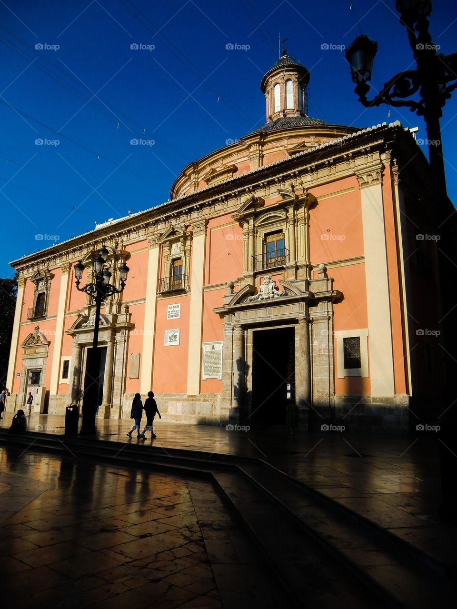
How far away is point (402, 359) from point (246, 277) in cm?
599

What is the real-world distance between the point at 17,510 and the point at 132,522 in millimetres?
1283

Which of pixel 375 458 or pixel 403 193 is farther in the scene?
pixel 403 193

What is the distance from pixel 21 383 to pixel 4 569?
862 inches

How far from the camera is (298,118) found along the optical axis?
2036cm

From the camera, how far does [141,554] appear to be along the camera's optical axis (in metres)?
3.14

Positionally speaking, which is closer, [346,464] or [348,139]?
[346,464]

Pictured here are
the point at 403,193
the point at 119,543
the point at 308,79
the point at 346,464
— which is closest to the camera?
the point at 119,543

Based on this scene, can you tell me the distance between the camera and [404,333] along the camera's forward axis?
11844 millimetres

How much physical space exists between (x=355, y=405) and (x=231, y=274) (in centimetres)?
660

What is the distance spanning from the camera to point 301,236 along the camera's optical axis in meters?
14.2

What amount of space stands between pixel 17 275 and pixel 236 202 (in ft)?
58.7

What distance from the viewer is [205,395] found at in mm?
15141

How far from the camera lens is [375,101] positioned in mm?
4281

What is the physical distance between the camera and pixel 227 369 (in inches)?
577

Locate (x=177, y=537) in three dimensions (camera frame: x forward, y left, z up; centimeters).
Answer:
(357, 44, -200)

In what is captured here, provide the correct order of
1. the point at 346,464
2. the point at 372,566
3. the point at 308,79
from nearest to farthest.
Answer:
the point at 372,566 < the point at 346,464 < the point at 308,79

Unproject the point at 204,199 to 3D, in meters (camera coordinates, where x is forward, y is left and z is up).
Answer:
(17.14, 0.99, 4.32)

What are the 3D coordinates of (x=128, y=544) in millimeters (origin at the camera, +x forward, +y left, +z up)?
(3350, 804, -1933)

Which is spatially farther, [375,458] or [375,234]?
[375,234]

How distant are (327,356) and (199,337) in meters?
5.23

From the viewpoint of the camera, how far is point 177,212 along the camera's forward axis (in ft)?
59.0

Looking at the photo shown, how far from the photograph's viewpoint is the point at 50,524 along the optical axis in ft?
12.6
